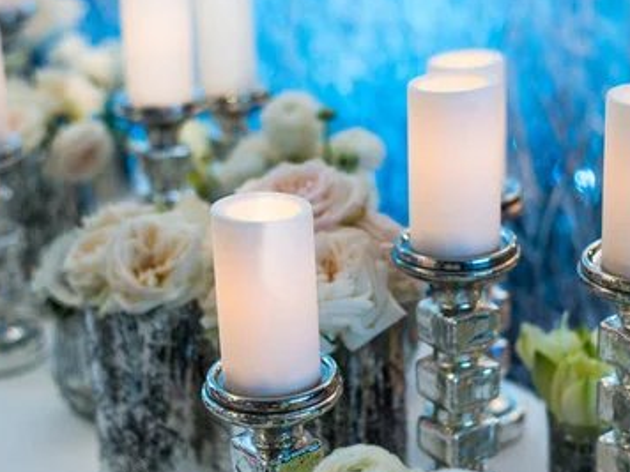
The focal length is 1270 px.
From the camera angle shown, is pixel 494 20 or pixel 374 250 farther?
pixel 494 20

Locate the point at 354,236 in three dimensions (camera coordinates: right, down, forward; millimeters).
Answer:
(32, 0, 1004)

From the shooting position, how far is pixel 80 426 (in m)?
1.23

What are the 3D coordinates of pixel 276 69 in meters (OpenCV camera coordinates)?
(-0.08, -0.34, 2.55)

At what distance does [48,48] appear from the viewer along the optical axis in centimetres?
201

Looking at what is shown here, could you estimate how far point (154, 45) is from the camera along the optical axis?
1334mm

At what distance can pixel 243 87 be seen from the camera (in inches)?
55.5

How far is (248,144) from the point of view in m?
1.22

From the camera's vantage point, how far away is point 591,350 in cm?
104

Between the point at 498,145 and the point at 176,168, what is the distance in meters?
0.50

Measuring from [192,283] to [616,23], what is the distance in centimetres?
117

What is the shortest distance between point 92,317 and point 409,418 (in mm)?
317

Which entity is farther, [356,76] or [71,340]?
[356,76]

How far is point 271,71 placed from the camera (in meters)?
2.58

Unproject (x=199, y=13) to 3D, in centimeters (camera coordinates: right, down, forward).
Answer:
(-13, -25, 139)

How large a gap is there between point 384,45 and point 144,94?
1.01m

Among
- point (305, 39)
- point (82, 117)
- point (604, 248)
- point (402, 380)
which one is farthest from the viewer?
point (305, 39)

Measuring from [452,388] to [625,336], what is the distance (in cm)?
14

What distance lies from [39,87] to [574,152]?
0.70 m

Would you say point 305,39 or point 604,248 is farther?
point 305,39

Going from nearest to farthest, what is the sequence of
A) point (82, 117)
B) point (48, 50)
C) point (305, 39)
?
point (82, 117) → point (48, 50) → point (305, 39)

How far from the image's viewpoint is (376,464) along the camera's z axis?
739mm

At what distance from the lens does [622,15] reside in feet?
6.54
